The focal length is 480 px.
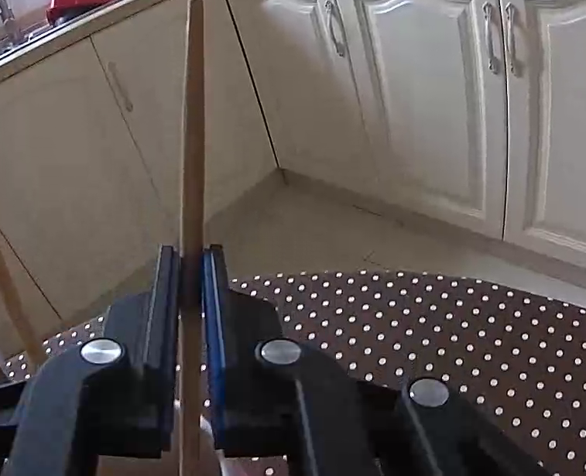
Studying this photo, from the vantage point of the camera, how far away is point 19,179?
1.017 meters

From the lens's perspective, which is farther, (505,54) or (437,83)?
(437,83)

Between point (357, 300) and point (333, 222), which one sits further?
point (333, 222)

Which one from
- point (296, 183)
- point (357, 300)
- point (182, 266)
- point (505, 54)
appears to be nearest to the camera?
point (182, 266)

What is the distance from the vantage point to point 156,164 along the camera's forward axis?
50.84 inches

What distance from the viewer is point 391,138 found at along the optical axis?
1204 mm

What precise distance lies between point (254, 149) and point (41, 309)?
0.834 m

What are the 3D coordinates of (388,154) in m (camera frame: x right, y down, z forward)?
(0.260, -0.213, 1.250)

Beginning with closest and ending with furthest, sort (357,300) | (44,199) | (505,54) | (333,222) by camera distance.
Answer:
(357,300)
(505,54)
(44,199)
(333,222)

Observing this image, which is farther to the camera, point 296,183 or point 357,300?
point 296,183

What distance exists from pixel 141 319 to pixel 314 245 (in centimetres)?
131.1

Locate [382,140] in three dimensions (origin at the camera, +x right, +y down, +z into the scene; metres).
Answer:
(0.239, -0.247, 1.230)

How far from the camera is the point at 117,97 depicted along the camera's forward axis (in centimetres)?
112.5

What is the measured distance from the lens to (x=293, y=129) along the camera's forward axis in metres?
1.460

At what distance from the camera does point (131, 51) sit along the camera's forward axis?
43.55 inches

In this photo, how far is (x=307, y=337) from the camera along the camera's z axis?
0.955ft

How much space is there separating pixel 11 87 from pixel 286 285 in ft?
3.080

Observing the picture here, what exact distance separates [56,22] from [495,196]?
49.87 inches

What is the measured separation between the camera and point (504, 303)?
0.270 meters

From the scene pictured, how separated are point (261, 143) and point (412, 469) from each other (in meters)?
1.529

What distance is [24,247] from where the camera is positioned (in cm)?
108.9

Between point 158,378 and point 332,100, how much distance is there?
1.253m

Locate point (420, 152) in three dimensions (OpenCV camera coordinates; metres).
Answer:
(0.326, -0.200, 1.165)
